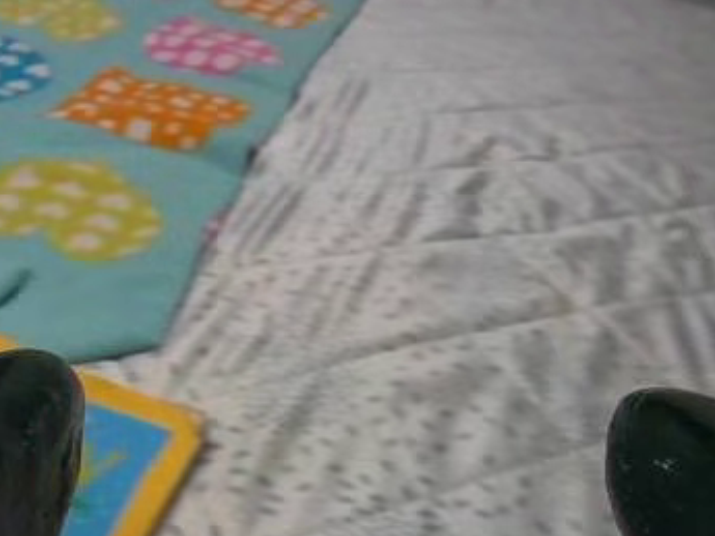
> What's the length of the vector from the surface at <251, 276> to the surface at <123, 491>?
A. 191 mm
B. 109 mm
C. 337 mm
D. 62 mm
A.
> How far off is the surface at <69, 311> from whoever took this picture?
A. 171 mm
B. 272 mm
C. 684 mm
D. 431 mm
D.
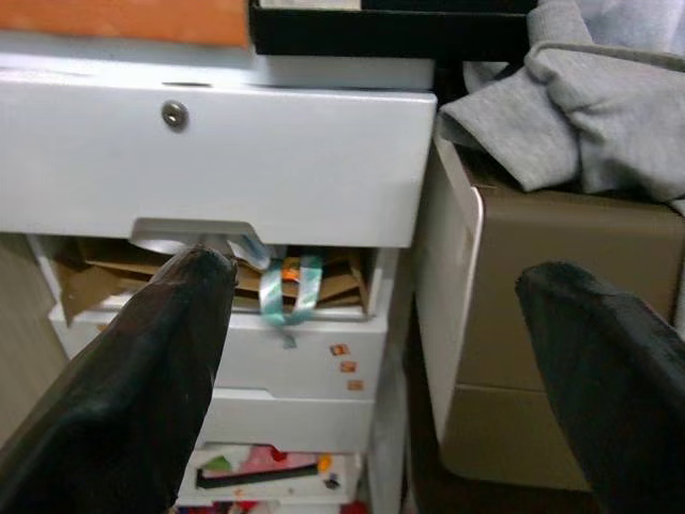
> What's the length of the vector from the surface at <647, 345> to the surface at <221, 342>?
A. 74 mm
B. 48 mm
A.
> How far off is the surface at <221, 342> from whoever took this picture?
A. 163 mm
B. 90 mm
B.
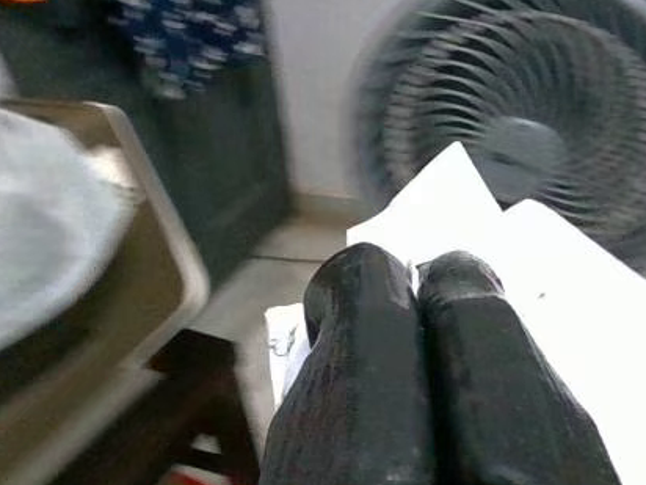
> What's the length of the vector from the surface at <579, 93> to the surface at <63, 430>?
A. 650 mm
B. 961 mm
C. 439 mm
C.
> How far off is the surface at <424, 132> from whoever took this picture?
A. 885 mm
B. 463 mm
B.
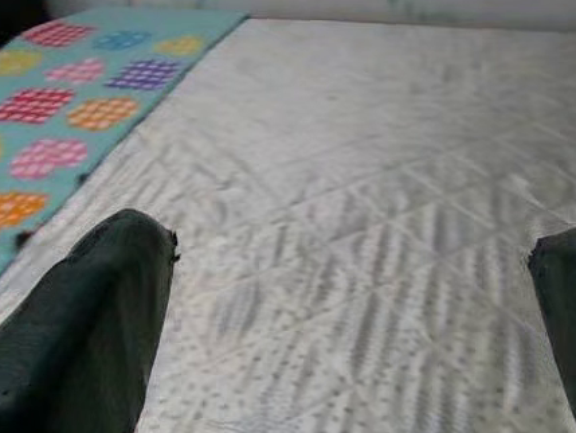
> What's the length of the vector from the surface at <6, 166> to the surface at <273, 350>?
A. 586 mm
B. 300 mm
A.
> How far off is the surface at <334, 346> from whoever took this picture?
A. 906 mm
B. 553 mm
B.
